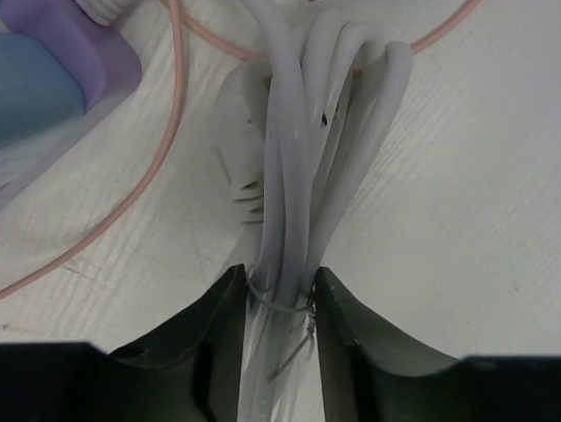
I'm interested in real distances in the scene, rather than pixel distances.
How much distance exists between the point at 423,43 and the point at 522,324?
5.40 inches

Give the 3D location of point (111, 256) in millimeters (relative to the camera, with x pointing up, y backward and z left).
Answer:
(-18, -164, 68)

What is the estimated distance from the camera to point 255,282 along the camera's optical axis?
136 mm

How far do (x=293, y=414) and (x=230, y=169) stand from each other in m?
0.134

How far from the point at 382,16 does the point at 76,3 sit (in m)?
0.095

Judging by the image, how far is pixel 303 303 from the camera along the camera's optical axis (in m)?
0.137

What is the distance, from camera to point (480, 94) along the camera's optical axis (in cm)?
15.0

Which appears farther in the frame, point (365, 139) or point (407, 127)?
point (407, 127)

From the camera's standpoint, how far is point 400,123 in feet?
0.499

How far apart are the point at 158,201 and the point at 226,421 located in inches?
3.65

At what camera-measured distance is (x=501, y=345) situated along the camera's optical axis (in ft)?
0.631

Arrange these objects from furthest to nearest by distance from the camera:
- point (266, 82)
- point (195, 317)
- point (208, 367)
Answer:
point (266, 82) > point (195, 317) > point (208, 367)

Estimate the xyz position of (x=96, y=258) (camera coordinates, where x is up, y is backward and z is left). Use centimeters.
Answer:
(-1.9, -16.4, 7.4)

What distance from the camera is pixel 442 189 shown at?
0.162 metres

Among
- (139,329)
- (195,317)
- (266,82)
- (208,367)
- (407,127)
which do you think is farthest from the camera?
(139,329)

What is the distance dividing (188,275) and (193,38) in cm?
9.0

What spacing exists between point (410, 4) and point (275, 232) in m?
0.089

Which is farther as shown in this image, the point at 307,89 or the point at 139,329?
the point at 139,329

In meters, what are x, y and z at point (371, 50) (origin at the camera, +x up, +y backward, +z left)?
(0.052, -0.133, -0.029)

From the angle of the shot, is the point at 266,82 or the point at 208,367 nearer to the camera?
the point at 208,367

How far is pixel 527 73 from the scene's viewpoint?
14.8 centimetres

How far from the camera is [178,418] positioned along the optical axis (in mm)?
56

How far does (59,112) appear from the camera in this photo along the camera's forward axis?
102 millimetres
